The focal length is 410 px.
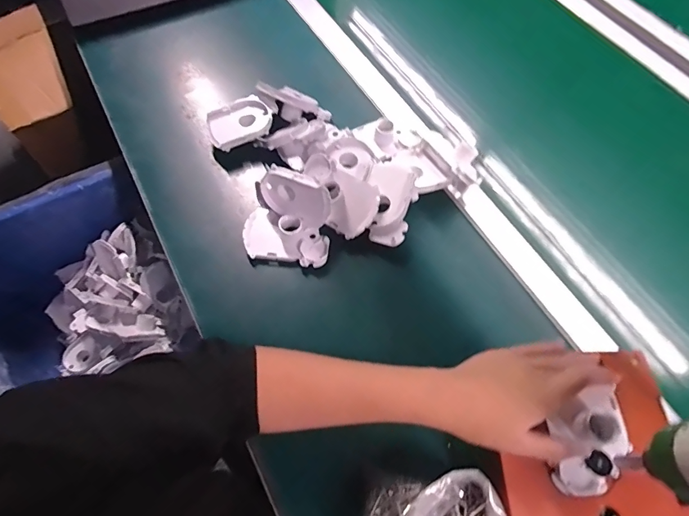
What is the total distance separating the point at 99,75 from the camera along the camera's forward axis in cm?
62.0

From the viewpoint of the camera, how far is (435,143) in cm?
56.0

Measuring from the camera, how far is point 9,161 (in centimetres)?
138.4

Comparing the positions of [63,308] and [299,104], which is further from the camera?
[63,308]

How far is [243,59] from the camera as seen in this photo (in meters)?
0.711

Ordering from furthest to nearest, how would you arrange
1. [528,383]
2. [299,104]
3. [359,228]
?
[299,104] → [359,228] → [528,383]

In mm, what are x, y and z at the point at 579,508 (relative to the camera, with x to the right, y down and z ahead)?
(181, 194, 321)

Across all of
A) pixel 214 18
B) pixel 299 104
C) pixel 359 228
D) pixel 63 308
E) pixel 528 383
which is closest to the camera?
pixel 528 383

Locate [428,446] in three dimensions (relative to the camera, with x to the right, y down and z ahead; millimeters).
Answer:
(77, 172, 380)

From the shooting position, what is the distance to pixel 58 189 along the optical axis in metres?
0.705

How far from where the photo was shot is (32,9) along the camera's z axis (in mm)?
1079

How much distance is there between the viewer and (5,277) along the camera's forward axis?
0.717 m

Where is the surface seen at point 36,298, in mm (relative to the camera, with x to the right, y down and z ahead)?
(-580, 75, 773)

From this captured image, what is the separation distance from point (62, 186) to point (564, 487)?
32.18 inches

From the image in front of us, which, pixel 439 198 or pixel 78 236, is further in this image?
pixel 78 236

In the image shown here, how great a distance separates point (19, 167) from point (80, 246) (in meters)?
0.928

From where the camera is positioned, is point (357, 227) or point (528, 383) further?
point (357, 227)

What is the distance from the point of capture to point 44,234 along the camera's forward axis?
71.4cm

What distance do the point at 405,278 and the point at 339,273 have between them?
0.253 feet

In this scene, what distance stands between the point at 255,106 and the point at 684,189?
0.666 metres

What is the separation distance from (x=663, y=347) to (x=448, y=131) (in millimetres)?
441

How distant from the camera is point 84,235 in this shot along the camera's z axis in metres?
0.760

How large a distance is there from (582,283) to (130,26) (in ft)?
2.524
